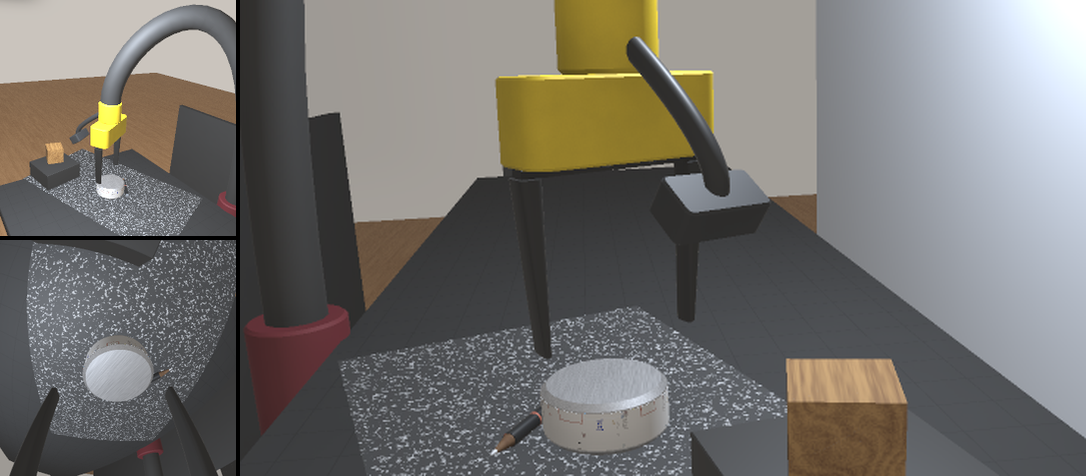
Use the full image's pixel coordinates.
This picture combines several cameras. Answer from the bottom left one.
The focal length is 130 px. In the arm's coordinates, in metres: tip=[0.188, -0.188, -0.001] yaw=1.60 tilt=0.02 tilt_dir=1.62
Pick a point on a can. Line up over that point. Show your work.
Can: at (118, 368)
Where the gripper would land: (111, 373)
Gap right in the picture ~ 0.007 m
Gap up in the picture ~ 0.007 m
Picture right, in the arm's axes = (cos(yaw), sin(yaw)) = (cos(1.60), sin(1.60)) = (-0.029, 1.000)
Picture up, in the arm's axes = (-sin(yaw), cos(yaw)) = (-1.000, -0.029)
Move = gap right * picture right + gap up * picture up = 0.007 * (-0.029, 1.000) + 0.007 * (-1.000, -0.029) = (-0.007, 0.007) m
Target = tip + move = (0.188, -0.188) + (-0.007, 0.007) = (0.181, -0.181) m
Distance to move = sqrt((-0.007)**2 + 0.007**2) = 0.010 m
Lined up already (within 0.02 m)? 0.010 < 0.02, so yes
